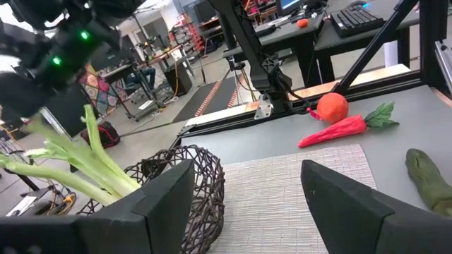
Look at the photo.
the carrot located at [352, 125] offset left or right of the jaws (centimetres): right 24.8
the carrot located at [352, 125] forward distance from tips along the gripper's pointing direction (centimetres): 35.5
